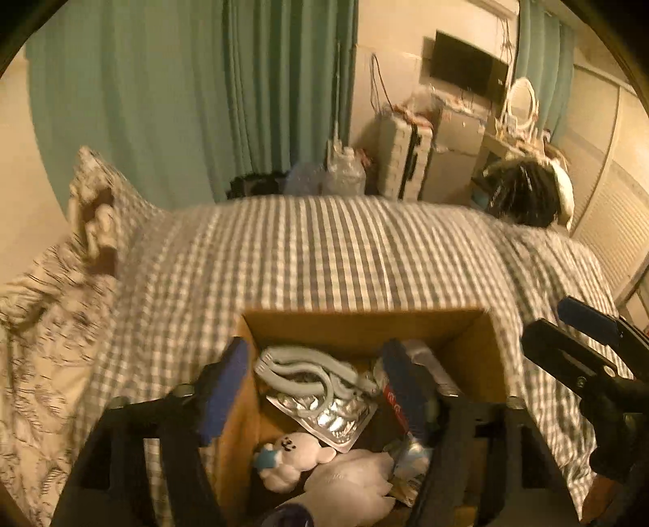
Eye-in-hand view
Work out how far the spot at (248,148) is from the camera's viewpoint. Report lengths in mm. 1789
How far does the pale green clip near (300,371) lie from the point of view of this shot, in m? 0.223
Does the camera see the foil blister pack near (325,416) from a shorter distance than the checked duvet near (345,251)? yep
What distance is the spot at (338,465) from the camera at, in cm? 16.0
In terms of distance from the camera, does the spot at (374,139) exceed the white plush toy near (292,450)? yep
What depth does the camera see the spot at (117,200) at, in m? 0.271
